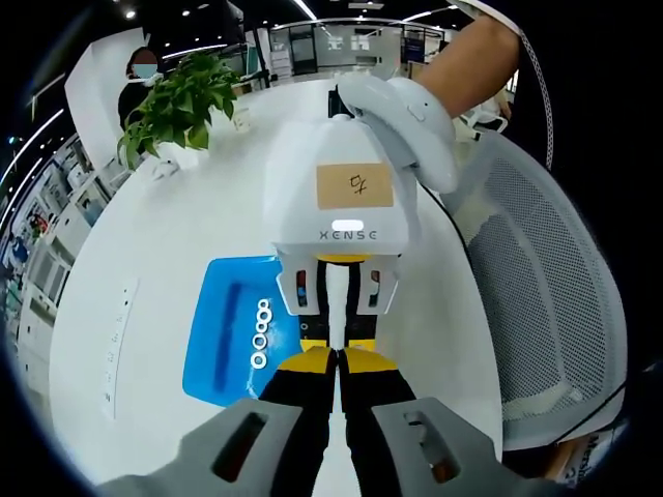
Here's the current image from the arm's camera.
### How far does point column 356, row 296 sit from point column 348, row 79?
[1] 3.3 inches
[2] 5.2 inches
[2] 5.2 inches

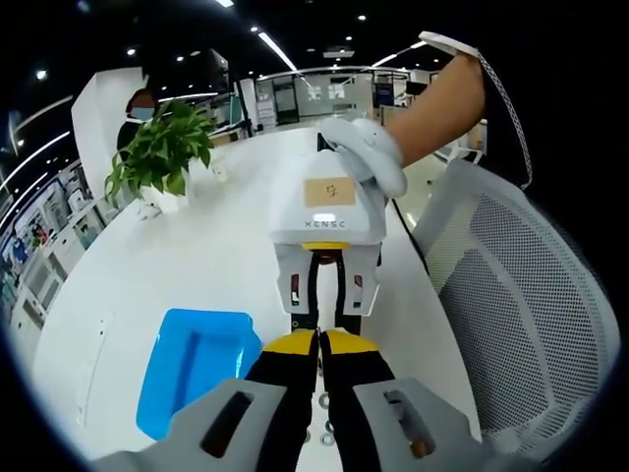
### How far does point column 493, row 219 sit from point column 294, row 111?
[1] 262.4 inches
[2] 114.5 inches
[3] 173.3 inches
[1] 262.4 inches

